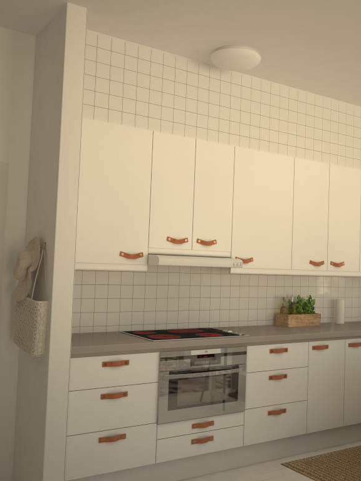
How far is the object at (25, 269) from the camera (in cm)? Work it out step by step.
Endpoints: (35, 237), (18, 301)
True span ≈ 39.8 cm
Span in the image = sqrt((35 - 18)^2 + (301 - 237)^2) = 66 px
Focal length ≈ 560 px
Depth = focal length * true span / span in the image = 560 * 39.8 / 66 = 337.7 cm
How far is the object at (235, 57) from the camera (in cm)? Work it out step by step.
Endpoints: (210, 56), (260, 60)
True span ≈ 35.2 cm
Span in the image = sqrt((260 - 210)^2 + (60 - 56)^2) = 50 px
Depth = focal length * true span / span in the image = 560 * 35.2 / 50 = 394.2 cm
